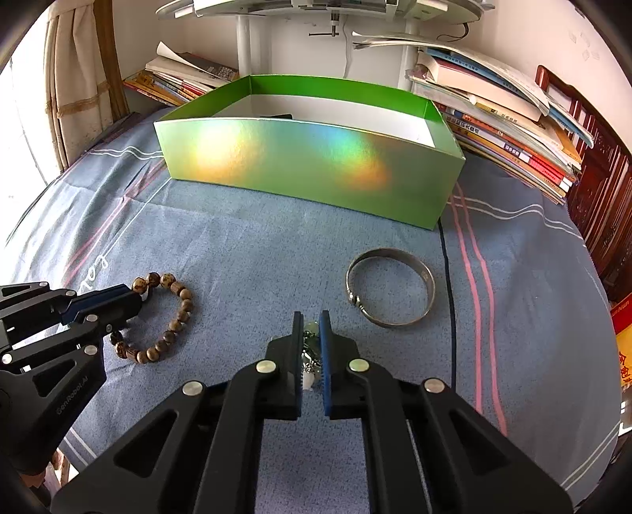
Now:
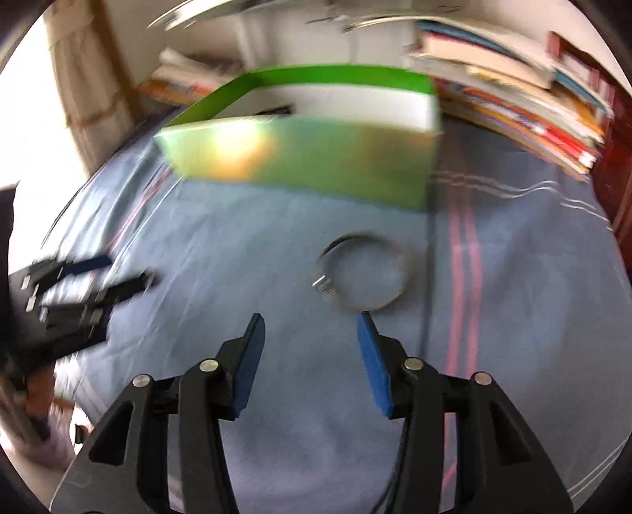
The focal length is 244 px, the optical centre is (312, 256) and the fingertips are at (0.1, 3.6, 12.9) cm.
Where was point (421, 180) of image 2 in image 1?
[442, 201]
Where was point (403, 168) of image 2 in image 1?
[424, 187]
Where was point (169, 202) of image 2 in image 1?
[158, 203]
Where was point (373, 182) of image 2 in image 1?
[393, 199]
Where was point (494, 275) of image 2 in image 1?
[504, 291]
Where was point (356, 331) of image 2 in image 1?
[391, 347]
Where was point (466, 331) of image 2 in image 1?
[486, 343]
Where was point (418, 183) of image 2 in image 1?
[439, 203]
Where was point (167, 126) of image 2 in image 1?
[158, 121]
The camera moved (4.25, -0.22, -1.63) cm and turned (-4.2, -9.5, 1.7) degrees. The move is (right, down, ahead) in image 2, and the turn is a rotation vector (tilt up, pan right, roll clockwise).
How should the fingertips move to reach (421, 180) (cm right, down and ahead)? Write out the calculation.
Match in image 1: (442, 201)
Lens distortion: too large to triangulate
Estimated depth ≈ 15.8 cm
Right of the camera ≈ 7.9 cm
Down from the camera ≈ -5.5 cm
From the fingertips = (right, down, depth) - fingertips = (7.9, -5.5, 15.8) - (0.1, 3.6, 12.9) = (7.8, -9.1, 2.9) cm
Between the fingers? no
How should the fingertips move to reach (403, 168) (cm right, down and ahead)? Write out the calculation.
Match in image 1: (424, 187)
Lens distortion: too large to triangulate
Estimated depth ≈ 15.6 cm
Right of the camera ≈ 6.4 cm
Down from the camera ≈ -6.3 cm
From the fingertips = (right, down, depth) - fingertips = (6.4, -6.3, 15.6) - (0.1, 3.6, 12.9) = (6.3, -9.9, 2.7) cm
Between the fingers? no
